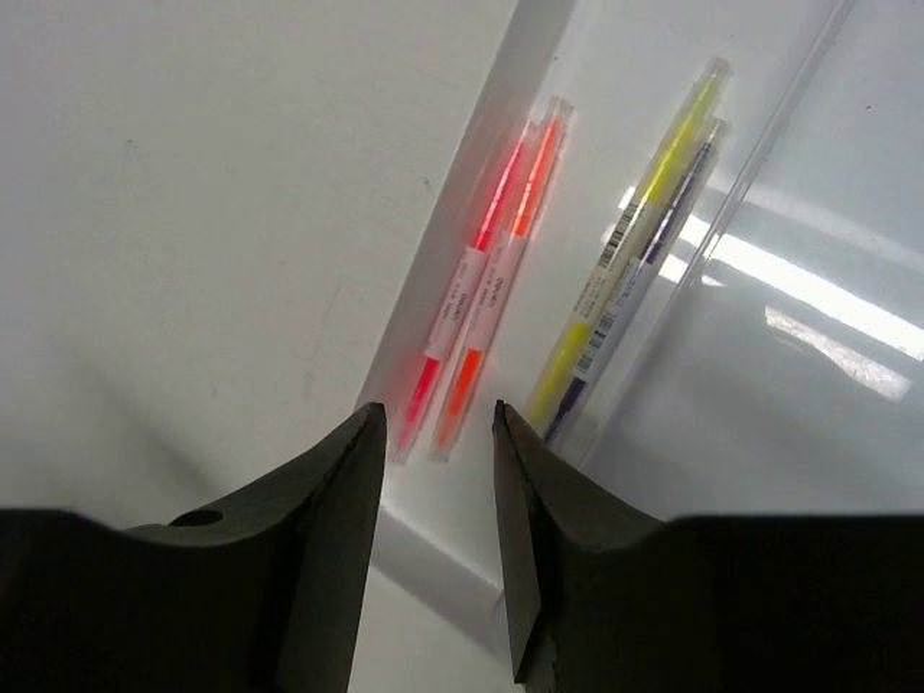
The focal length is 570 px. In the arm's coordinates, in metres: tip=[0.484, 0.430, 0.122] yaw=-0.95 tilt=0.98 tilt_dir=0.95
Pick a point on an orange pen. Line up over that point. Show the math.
Orange pen: pixel (508, 249)
Going straight down, the gripper lands at: (536, 400)
Offset right in the picture ≈ -0.011 m
Offset up in the picture ≈ 0.061 m
Picture right, in the arm's axes = (cos(yaw), sin(yaw)) = (cos(-0.95), sin(-0.95)) = (0.582, -0.813)
Picture up, in the arm's axes = (-sin(yaw), cos(yaw)) = (0.813, 0.582)
Move = offset right × picture right + offset up × picture up = -0.011 × (0.582, -0.813) + 0.061 × (0.813, 0.582) = (0.043, 0.044) m
Target = tip + move = (0.484, 0.430) + (0.043, 0.044) = (0.527, 0.474) m
Length of the move = √(0.043² + 0.044²) = 0.062 m
Lined up before the move (within 0.02 m)? 0.062 ≥ 0.02, so no
